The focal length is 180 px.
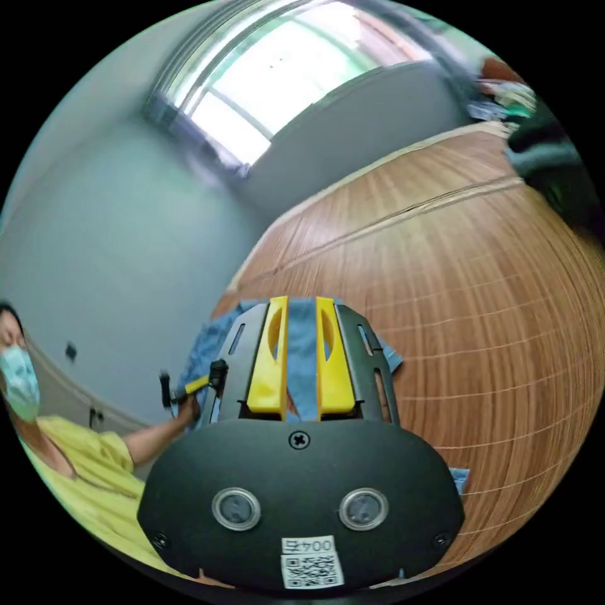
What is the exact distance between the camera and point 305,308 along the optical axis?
539 mm

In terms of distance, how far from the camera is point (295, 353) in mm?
471

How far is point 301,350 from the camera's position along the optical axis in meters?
0.466
